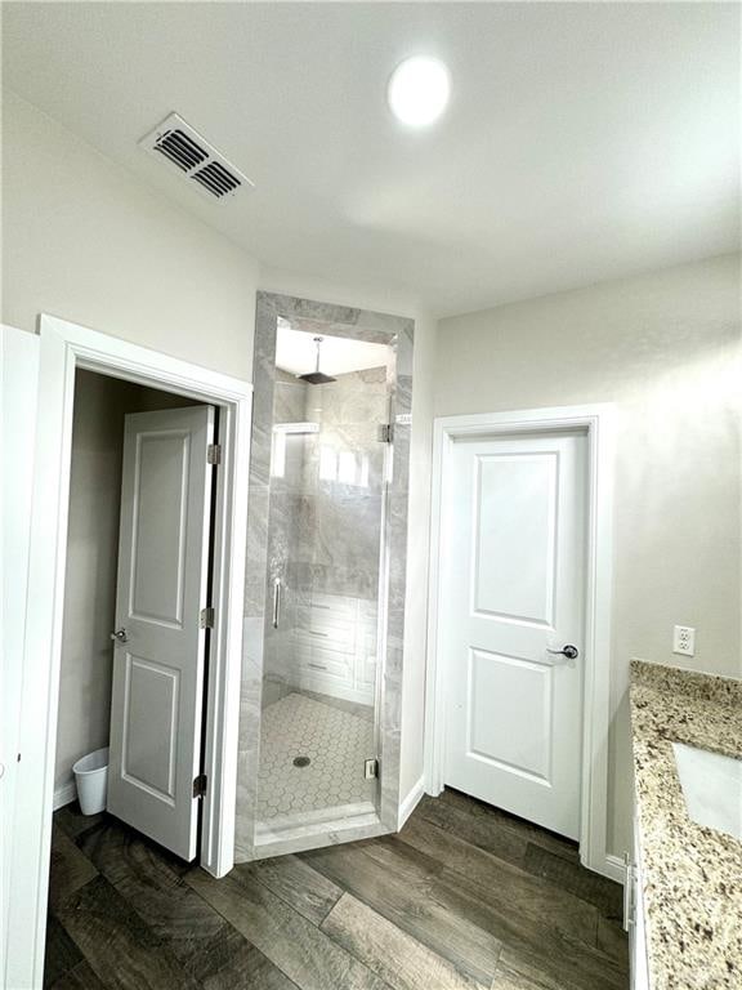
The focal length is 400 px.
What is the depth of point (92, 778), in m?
2.119
